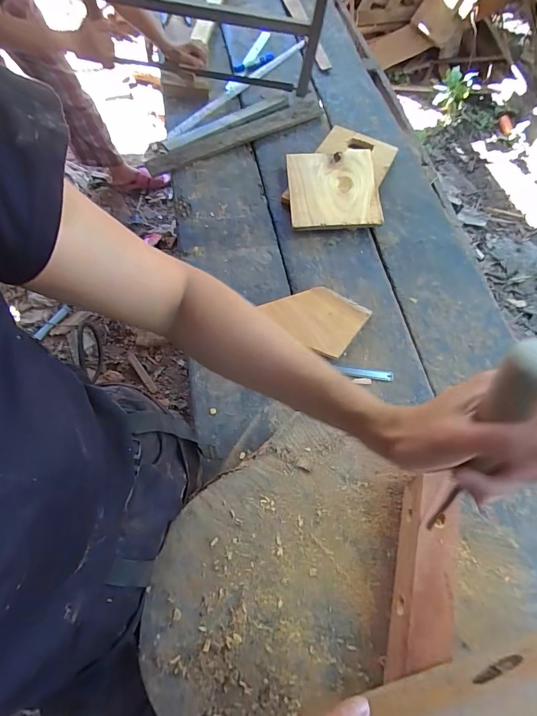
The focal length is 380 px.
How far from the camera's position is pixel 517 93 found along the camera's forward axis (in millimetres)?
1890

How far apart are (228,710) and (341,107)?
1.255 m

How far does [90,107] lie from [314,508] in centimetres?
160.1

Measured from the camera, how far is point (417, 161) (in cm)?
100.0

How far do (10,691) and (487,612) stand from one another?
0.433 metres

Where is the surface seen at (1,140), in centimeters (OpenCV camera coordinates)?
(-11.9, -9.8, 16.6)

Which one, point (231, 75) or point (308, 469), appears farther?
point (231, 75)

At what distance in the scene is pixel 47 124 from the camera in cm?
18.0

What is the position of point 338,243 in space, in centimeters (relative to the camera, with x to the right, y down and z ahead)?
(16.2, -26.6, 86.4)

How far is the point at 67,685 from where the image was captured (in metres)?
0.356

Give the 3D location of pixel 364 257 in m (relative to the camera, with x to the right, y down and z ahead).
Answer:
(0.219, -0.232, 0.856)

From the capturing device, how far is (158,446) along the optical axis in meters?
0.414

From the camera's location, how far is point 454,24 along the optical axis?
1756 millimetres

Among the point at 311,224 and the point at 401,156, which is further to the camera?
the point at 401,156

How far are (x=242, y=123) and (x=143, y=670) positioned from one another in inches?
43.18

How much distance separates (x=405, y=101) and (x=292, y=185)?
4.880 feet

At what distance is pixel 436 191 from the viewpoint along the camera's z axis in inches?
37.89

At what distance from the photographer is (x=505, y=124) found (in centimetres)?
184.9

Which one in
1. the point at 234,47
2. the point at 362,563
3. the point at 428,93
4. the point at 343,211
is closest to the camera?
the point at 362,563

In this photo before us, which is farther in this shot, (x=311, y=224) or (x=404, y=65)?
(x=404, y=65)

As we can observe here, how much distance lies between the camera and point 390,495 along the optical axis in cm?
46.2

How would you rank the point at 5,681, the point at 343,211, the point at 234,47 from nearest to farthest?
the point at 5,681 → the point at 343,211 → the point at 234,47

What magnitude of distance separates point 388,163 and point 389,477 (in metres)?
0.793
